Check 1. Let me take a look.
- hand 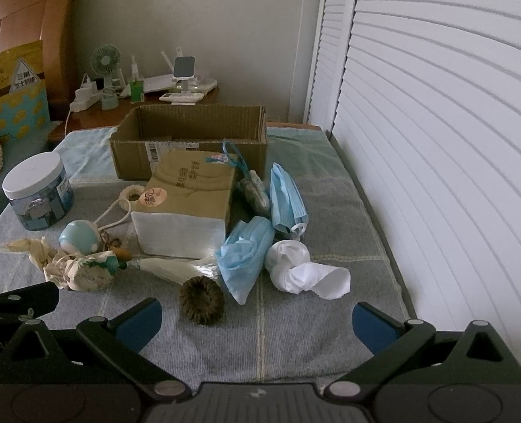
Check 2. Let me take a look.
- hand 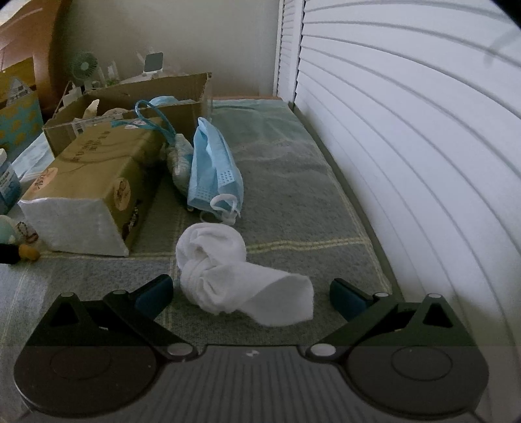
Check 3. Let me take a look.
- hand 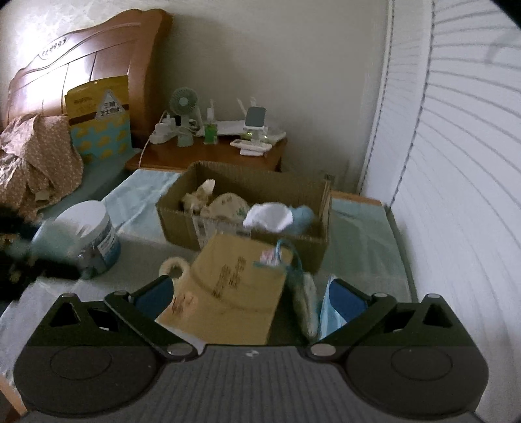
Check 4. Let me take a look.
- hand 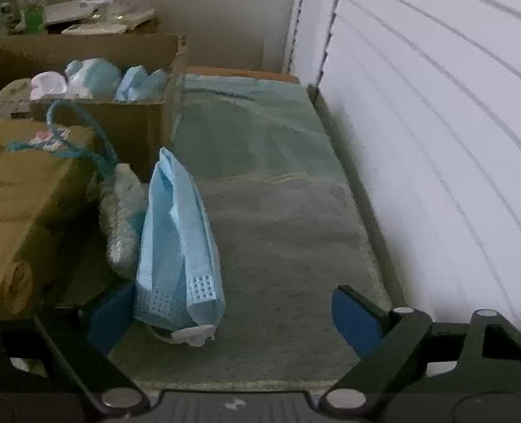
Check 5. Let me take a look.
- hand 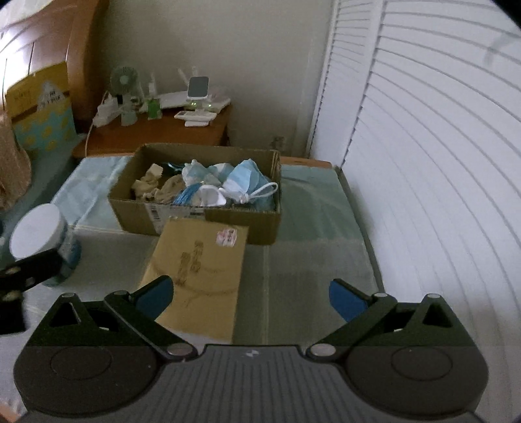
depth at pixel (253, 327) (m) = 0.243
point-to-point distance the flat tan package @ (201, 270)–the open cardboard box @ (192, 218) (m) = 0.071
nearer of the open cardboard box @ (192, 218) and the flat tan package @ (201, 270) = flat tan package
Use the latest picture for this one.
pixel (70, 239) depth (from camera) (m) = 0.261
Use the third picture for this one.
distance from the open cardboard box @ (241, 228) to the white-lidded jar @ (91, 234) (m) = 0.190
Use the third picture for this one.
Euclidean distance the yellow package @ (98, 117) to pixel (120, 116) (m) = 0.092
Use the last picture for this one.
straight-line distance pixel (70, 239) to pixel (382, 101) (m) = 0.504
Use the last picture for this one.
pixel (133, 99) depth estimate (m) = 0.667
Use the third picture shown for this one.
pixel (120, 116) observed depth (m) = 0.737
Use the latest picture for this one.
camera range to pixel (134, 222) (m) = 0.297
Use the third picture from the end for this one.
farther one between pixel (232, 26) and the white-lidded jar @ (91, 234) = pixel (232, 26)
